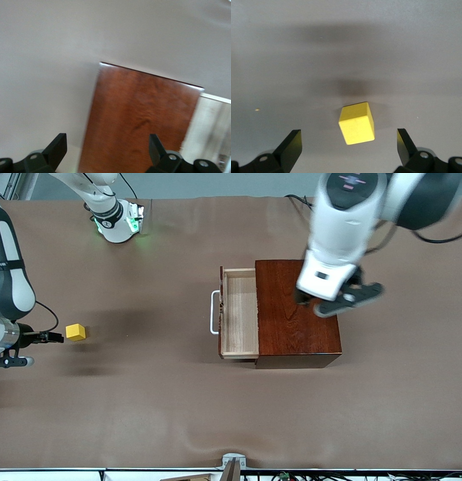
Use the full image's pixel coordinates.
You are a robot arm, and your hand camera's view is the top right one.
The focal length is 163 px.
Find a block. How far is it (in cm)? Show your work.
Location: (356, 123)
Endpoints: (352, 105), (360, 142)
Apparent span = sqrt((360 - 352)**2 + (142 - 105)**2) = 38 px
Actual span ~ 6.6 cm
Depth = focal length * actual span / apparent span = 163 * 6.6 / 38 = 28.3 cm
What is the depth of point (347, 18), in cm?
25.9
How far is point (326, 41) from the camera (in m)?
0.27
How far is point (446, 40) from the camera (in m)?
0.26
